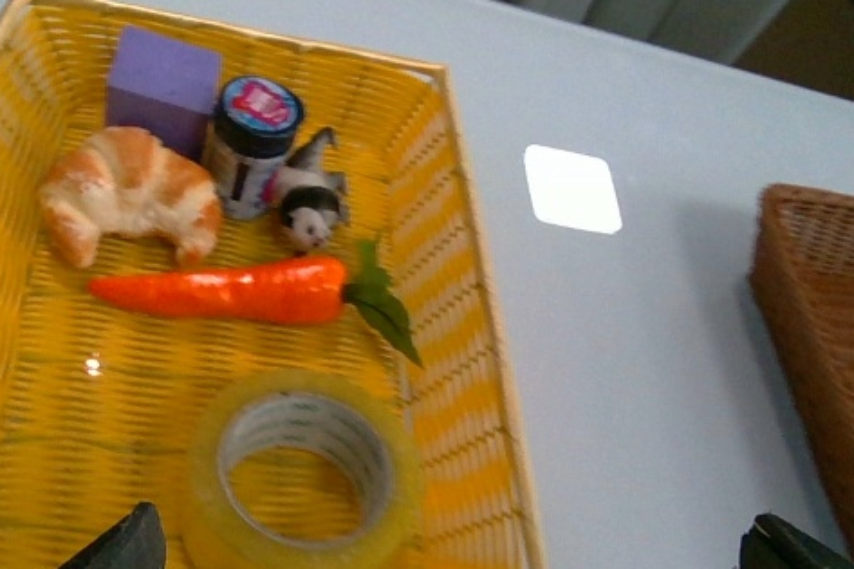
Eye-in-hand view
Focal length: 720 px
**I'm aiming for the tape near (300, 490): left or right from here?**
left

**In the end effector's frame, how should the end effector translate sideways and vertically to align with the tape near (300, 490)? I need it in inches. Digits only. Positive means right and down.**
(-2.0, 6.9)

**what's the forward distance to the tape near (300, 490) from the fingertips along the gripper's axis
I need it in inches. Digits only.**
9.1

